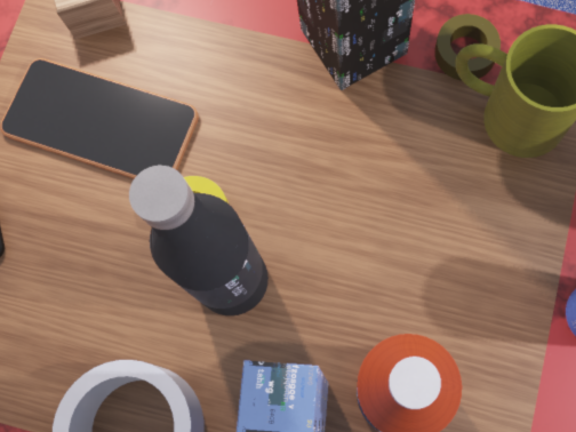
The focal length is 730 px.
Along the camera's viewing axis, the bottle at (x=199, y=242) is 43 centimetres out.
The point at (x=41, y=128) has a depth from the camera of 64 centimetres.
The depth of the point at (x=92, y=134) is 64 centimetres.
